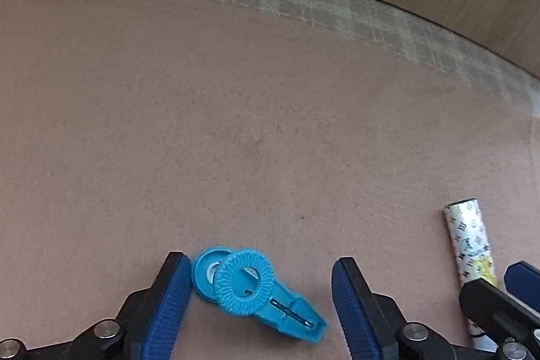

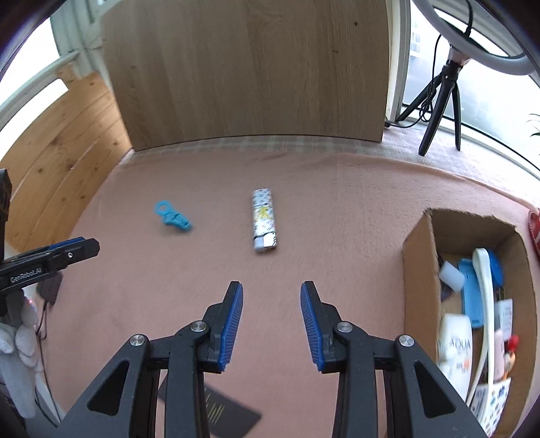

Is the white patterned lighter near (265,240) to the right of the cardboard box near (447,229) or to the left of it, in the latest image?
Left

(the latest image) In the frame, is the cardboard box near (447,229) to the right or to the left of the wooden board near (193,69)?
Right

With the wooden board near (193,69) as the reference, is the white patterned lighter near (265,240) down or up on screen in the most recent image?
Down

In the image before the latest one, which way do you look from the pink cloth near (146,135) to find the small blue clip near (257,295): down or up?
Down

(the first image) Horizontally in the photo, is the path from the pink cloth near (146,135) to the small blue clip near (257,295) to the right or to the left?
Right

